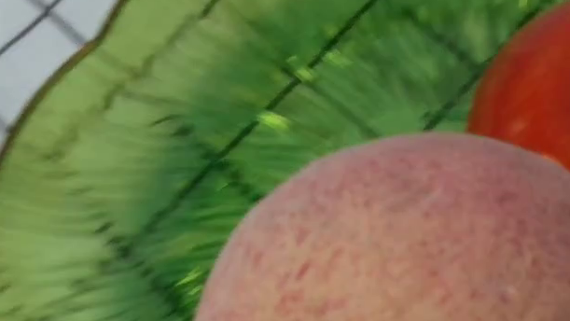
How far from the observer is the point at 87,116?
280mm

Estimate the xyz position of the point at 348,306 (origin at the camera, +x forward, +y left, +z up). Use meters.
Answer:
(0.089, -0.007, -0.015)

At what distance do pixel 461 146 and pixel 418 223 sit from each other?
0.68 inches

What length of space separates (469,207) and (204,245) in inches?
7.46

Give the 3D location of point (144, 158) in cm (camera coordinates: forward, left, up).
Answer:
(28.5, 4.5, 0.0)

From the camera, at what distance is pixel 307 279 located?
3.65 inches

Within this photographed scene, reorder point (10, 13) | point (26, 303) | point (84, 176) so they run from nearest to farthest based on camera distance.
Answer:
point (26, 303) → point (84, 176) → point (10, 13)

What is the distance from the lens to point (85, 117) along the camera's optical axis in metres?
0.280

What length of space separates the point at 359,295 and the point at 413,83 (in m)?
0.199

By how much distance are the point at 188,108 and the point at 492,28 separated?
0.103m

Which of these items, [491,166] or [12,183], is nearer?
[491,166]

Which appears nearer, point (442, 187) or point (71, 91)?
point (442, 187)

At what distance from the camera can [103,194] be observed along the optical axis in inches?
10.94

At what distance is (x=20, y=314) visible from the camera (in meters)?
0.254

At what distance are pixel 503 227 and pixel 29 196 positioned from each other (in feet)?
0.669

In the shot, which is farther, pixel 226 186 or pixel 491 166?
pixel 226 186

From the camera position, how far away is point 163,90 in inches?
11.34

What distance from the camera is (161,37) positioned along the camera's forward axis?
287 mm

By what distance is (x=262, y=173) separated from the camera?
0.284 m

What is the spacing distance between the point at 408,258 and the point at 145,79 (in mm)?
208

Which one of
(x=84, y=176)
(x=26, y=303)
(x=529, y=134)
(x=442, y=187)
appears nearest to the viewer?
(x=442, y=187)

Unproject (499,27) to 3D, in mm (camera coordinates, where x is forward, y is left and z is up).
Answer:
(274, -70, 44)

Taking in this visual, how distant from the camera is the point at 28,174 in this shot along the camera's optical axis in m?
0.271
